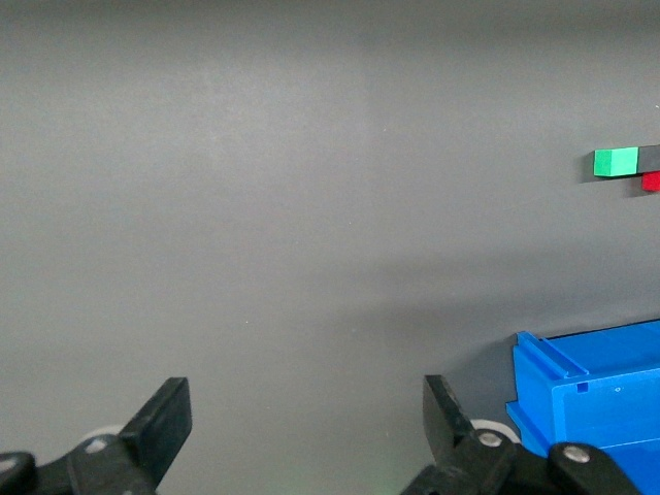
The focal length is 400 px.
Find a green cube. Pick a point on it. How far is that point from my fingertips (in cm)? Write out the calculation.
Where the fingertips would meet: pixel (308, 403), depth ~ 16.4 cm
Green cube: pixel (617, 162), depth ~ 52.7 cm
Ahead = object depth - fingertip depth = 52.7 - 16.4 = 36.3 cm
Right of the fingertips ~ 38.8 cm
Down from the fingertips ~ -18.1 cm
Total distance = sqrt(ahead**2 + right**2 + down**2) = sqrt(36.3**2 + 38.8**2 + (-18.1)**2) = 56.1 cm
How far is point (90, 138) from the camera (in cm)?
54.1
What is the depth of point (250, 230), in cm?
56.9
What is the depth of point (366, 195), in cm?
56.0
